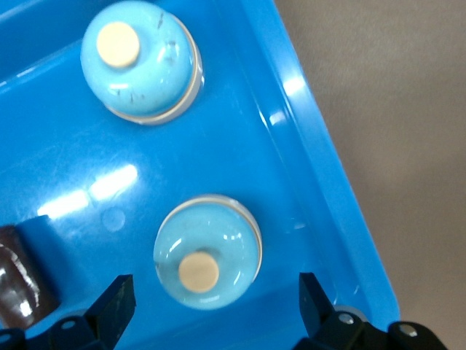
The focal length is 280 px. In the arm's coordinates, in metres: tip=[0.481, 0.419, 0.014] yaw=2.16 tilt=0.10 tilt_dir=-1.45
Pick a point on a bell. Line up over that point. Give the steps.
Bell: at (207, 252)
Going straight down, the gripper lands at: (216, 278)
Error right in the picture ≈ 0.000 m
Error up in the picture ≈ 0.024 m
Picture right, in the arm's axes = (cos(yaw), sin(yaw)) = (cos(2.16), sin(2.16)) = (-0.556, 0.831)
Picture up, in the arm's axes = (-sin(yaw), cos(yaw)) = (-0.831, -0.556)
Move = error right × picture right + error up × picture up = 0.000 × (-0.556, 0.831) + 0.024 × (-0.831, -0.556) = (-0.020, -0.013) m
New position = tip + move = (0.481, 0.419) + (-0.020, -0.013) = (0.461, 0.406) m
Length of the move = √((-0.020)² + (-0.013)²) = 0.024 m
Lined up before moving (within 0.02 m)? 0.024 ≥ 0.02, so no
